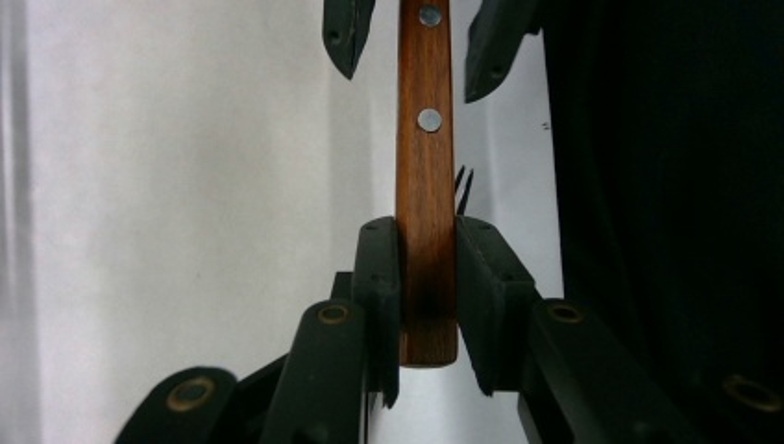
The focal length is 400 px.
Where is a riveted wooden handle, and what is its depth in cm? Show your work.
Position in the image: (426, 171)
Edge pixels: (396, 183), (451, 182)
Size in the image = √((451 − 396)² + (183 − 182)²) = 55 px
True size ≈ 1.2 cm
Depth = focal length × true size ÷ size in the image = 400 × 1.2 ÷ 55 = 8.7 cm
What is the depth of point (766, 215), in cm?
16.2
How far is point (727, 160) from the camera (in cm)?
17.1
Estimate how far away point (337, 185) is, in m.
0.159
